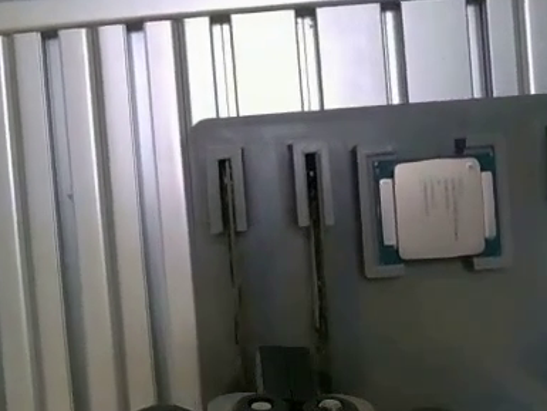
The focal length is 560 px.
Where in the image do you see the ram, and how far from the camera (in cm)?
(317,272), 24.9 cm

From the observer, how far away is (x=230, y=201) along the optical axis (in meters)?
0.226

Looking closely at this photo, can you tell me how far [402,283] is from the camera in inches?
10.11

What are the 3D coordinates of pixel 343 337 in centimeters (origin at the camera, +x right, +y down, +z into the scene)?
(3.1, 6.0, 25.6)

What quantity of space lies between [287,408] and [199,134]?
0.161 meters

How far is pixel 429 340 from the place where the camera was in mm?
259

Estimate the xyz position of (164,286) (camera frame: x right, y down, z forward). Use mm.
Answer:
(-51, 37, 258)

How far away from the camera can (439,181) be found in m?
0.243

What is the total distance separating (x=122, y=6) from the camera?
25.1 centimetres

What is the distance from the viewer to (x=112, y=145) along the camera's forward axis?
0.831 ft

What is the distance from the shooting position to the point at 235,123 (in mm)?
251

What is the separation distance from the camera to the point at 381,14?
0.259m

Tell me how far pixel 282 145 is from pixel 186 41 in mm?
65

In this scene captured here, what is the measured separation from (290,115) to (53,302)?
138mm

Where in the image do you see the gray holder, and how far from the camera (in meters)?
(496, 326), 0.260 meters

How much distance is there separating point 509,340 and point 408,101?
0.118 metres
